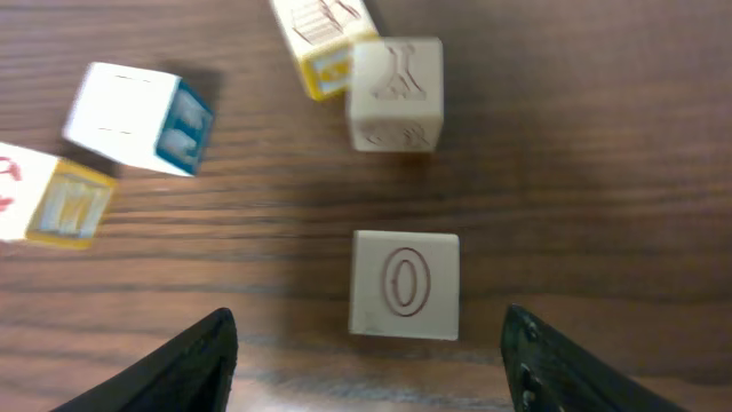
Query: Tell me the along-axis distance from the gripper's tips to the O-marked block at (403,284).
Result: 15 mm
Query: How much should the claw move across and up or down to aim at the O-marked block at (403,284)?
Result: right: 12 mm, up: 6 mm
